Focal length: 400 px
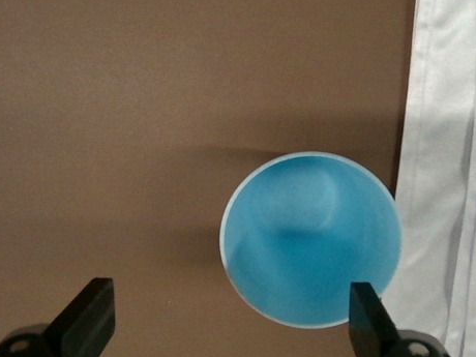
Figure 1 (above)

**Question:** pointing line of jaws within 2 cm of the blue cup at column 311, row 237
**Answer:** No

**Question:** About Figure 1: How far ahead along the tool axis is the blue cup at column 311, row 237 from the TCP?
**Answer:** 8.4 cm

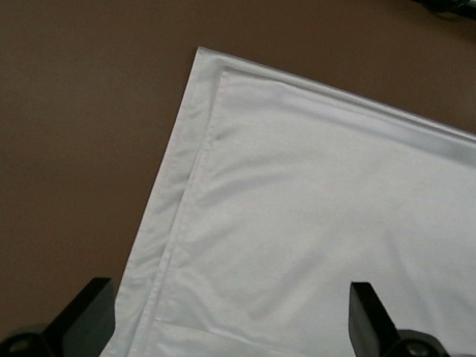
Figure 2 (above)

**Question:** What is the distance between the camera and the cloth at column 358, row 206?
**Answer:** 55.1 cm

